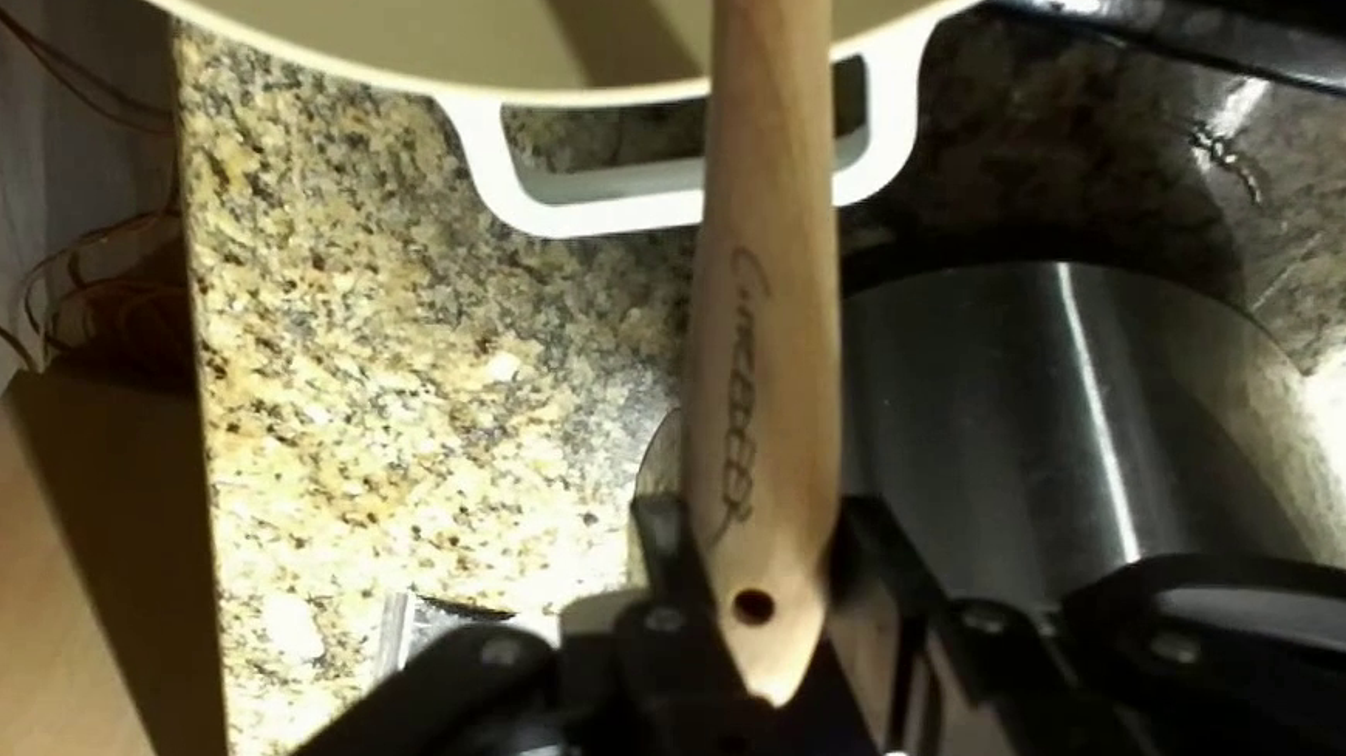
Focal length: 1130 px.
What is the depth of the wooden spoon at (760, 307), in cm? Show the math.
Physical size ~ 2.2 cm
Opposite edges: (690, 307), (839, 307)
Size in the image = 839 - 690 = 149 px
Distance from the camera = focal length * physical size / size in the image = 1130 * 2.2 / 149 = 16.7 cm
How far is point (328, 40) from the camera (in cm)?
18.9
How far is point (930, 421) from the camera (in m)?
0.346
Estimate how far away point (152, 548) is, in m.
1.507
